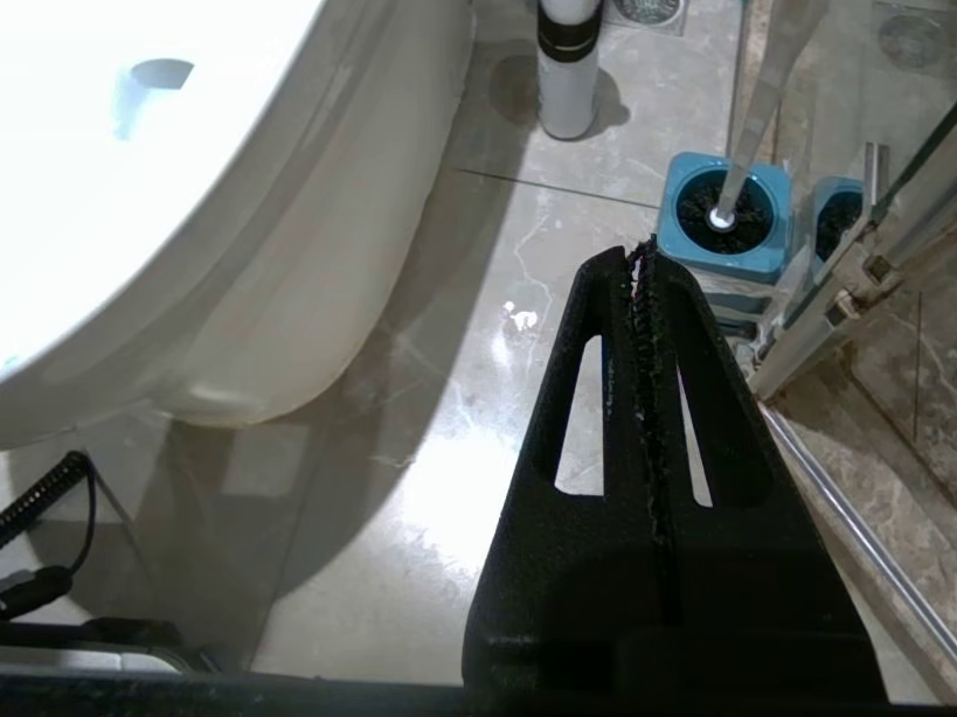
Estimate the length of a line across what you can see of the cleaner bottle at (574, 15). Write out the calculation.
Actual size ≈ 5.6 cm
Edges: (538, 13), (600, 18)
Size in pixels = sqrt((600 - 538)^2 + (18 - 13)^2) = 62 px
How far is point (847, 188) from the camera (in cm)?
46.6
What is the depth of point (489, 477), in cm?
68.9
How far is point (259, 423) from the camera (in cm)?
71.0
